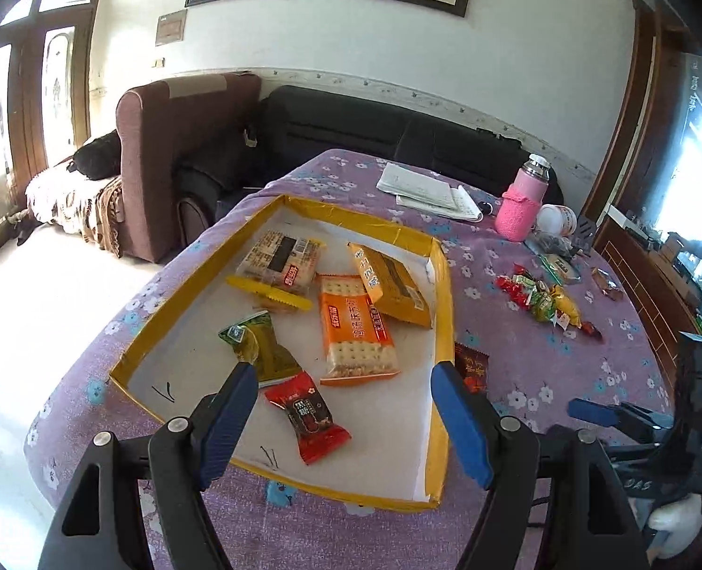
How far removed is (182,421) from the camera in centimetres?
6.9

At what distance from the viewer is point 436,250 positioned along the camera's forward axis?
35.1 cm

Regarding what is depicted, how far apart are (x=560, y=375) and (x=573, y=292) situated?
240 mm

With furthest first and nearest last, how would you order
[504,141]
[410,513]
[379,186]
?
[504,141]
[379,186]
[410,513]

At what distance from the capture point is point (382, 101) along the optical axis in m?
1.474

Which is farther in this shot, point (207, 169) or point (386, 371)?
point (207, 169)

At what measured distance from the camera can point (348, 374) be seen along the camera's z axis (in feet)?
0.714

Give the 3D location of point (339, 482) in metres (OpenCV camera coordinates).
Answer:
(-0.007, 0.133, 0.163)

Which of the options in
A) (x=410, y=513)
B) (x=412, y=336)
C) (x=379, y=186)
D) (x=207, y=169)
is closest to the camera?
(x=410, y=513)

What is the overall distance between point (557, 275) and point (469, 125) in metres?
1.402

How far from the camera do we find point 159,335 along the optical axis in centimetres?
19.1

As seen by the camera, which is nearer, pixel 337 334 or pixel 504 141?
pixel 337 334

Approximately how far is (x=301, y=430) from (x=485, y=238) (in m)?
0.459

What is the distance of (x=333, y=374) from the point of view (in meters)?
0.215

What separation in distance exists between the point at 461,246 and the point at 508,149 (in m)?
1.338

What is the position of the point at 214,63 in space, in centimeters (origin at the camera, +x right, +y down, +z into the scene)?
(-94.2, -156.3, 141.0)

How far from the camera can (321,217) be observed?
1.248 feet

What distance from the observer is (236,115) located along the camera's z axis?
4.442ft

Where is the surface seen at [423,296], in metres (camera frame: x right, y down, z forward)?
(0.077, 0.012, 0.305)

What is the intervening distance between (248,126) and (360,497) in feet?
5.793

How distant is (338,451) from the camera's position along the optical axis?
0.591 ft

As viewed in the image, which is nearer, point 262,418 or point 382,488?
point 382,488

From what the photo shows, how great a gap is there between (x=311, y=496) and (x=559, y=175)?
210.5 cm
